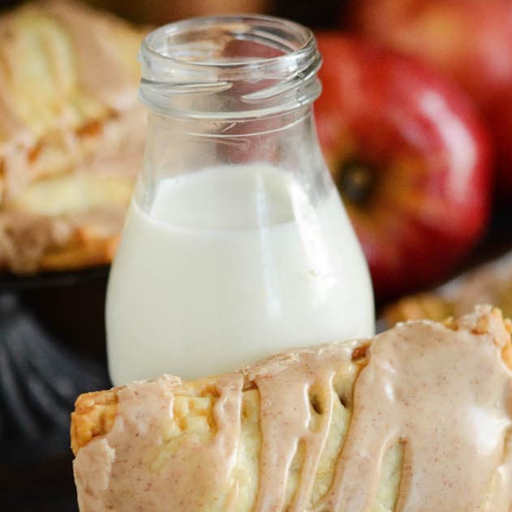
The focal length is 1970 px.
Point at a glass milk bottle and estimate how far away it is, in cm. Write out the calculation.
Pixel: (233, 209)
Endpoints: (224, 371), (241, 15)
Apparent size = sqrt((241 - 224)^2 + (371 - 15)^2) = 356 px
True size: about 8.7 cm
Distance = focal length * true size / apparent size = 1970 * 8.7 / 356 = 48.1 cm
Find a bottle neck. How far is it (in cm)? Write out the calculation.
Pixel: (230, 100)
Endpoints: (140, 96), (313, 101)
Apparent size = sqrt((313 - 140)^2 + (101 - 96)^2) = 173 px
True size: about 4.2 cm
Distance = focal length * true size / apparent size = 1970 * 4.2 / 173 = 47.8 cm
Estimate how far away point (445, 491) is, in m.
0.470
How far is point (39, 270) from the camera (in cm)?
59.5
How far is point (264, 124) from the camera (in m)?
0.483
